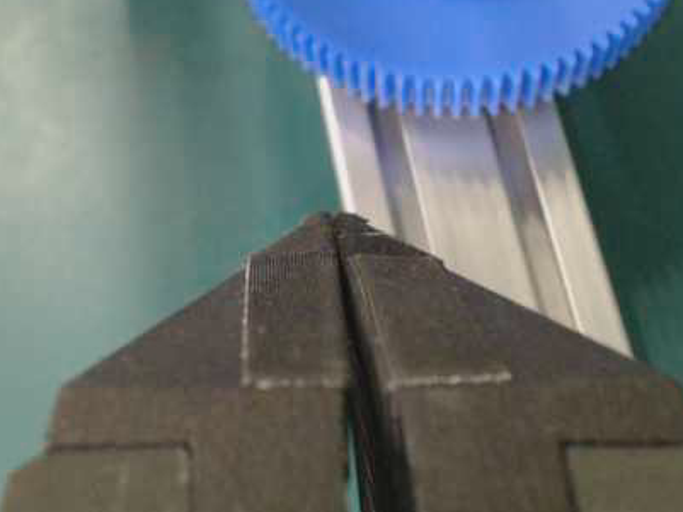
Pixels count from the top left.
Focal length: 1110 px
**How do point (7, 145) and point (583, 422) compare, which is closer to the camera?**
point (583, 422)

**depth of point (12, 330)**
29.8 cm

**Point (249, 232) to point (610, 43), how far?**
10.7 cm

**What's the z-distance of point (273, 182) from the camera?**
31.0 cm

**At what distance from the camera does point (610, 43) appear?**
26.8 cm

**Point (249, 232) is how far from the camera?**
30.5 cm

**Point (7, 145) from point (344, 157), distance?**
10.3 cm

